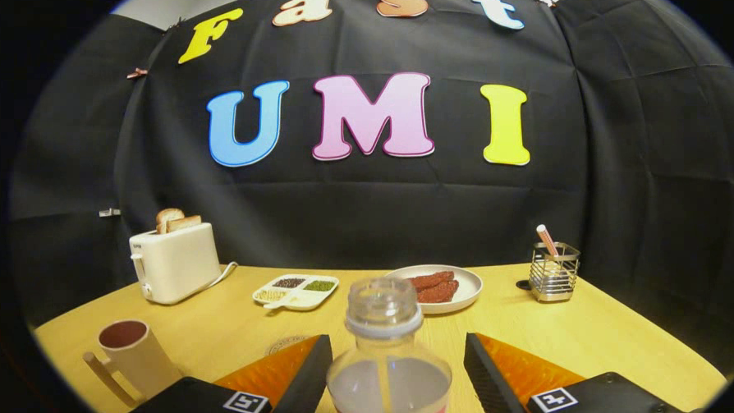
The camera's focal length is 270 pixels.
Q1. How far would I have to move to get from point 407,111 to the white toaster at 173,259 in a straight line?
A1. ~717 mm.

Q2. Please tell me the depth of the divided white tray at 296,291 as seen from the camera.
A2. ~469 mm.

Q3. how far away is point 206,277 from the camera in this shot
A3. ~534 mm.

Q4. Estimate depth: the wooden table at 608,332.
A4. ~215 mm.

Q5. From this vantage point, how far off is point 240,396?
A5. ~63 mm.

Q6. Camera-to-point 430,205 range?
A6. ~719 mm.

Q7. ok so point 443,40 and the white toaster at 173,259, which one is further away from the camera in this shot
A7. Point 443,40.

